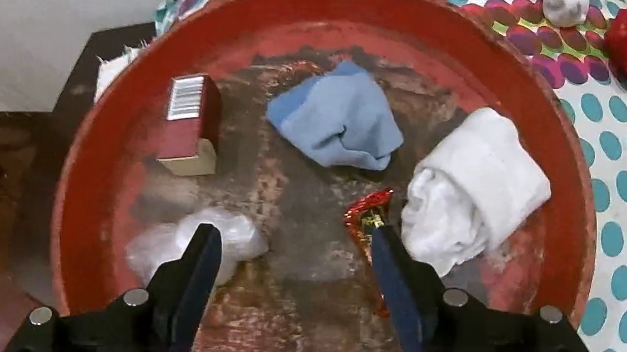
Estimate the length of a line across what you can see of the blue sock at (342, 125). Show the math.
True size ≈ 5.5 cm
Opposite edges: (299, 151), (387, 99)
Size in pixels = √((387 - 299)² + (151 - 99)²) = 102 px
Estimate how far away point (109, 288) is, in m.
0.19
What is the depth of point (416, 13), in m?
0.22
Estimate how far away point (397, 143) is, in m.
0.18
